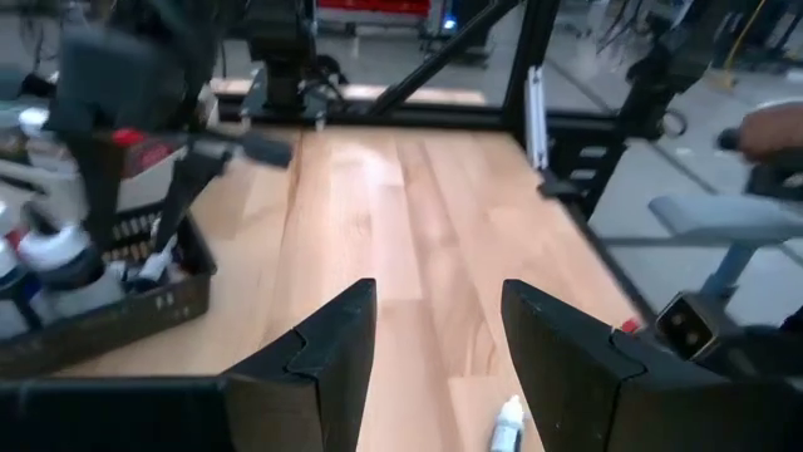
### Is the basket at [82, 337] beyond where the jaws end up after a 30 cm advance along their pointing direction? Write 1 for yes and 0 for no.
0

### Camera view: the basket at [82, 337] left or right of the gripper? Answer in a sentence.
Aligning the TCP with the basket at [82, 337] requires a shift to the left.

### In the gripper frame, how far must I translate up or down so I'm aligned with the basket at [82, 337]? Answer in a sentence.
For the arm to point straight at the basket at [82, 337], its up/down shift in the gripper's own frame is 10.3 cm down.

